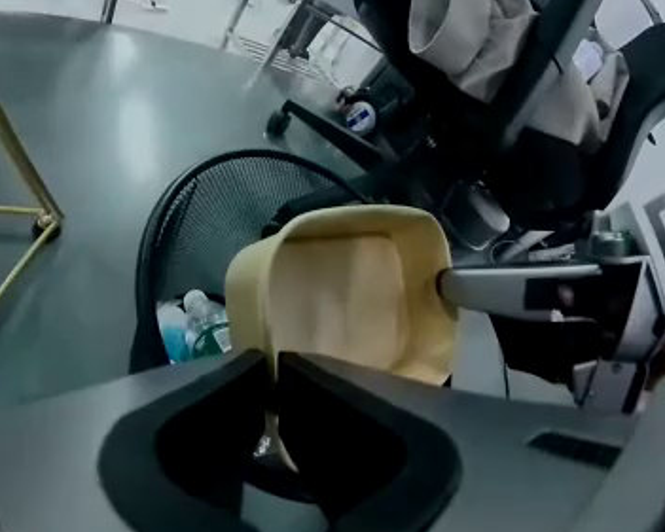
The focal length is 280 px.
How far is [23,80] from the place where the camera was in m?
0.266

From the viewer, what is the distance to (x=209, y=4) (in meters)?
1.710

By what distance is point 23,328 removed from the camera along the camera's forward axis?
0.685 feet

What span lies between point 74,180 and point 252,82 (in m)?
0.667

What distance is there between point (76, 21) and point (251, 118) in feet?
1.862

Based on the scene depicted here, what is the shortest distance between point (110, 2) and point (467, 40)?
94.9 centimetres

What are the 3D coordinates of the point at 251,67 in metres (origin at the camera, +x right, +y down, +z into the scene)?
(-0.258, -0.682, 0.803)

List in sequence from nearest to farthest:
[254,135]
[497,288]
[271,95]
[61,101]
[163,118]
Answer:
[497,288]
[61,101]
[163,118]
[254,135]
[271,95]

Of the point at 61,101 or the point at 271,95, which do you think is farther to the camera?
the point at 271,95

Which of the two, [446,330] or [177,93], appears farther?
[177,93]

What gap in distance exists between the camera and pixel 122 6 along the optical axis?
3.126 ft

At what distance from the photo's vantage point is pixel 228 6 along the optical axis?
6.401 ft

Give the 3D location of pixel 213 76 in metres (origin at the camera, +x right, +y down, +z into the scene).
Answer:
(-0.321, -0.533, 0.643)

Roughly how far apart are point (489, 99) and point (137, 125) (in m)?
0.583

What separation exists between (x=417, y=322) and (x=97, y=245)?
0.396 meters

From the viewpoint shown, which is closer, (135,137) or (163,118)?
(135,137)

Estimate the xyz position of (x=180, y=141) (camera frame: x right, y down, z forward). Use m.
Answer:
(-0.299, -0.248, 0.479)

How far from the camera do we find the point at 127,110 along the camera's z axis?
0.415m

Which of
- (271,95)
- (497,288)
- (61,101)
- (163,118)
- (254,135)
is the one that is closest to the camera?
(497,288)

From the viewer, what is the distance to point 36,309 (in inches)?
8.89

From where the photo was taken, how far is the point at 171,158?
448 millimetres

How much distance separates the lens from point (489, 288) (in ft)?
0.590

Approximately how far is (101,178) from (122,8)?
1683mm
